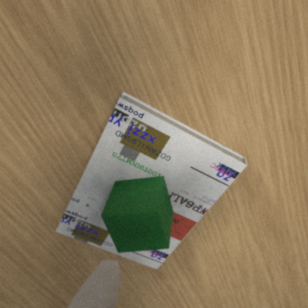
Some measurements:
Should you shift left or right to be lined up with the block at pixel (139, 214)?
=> Left.
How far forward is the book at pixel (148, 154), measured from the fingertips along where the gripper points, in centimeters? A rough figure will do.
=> 13 centimeters.
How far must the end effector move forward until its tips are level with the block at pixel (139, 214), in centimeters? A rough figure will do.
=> 9 centimeters.
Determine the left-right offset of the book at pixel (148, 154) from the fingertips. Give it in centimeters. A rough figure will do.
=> 5 centimeters left.
